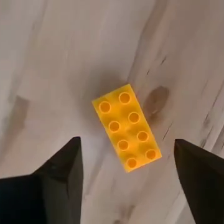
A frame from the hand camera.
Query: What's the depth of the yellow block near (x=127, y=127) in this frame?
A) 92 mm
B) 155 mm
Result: B
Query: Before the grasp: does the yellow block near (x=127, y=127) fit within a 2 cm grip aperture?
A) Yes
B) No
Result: B
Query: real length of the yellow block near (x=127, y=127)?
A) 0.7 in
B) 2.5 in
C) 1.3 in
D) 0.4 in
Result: B
